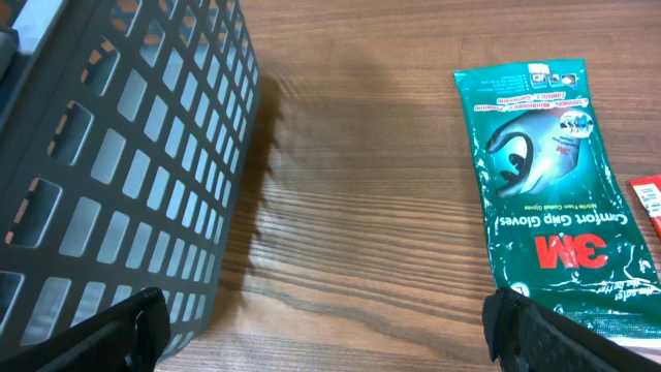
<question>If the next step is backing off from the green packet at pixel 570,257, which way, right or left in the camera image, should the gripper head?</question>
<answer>Left.</answer>
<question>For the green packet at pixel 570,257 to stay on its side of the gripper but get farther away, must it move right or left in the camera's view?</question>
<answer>Right.</answer>
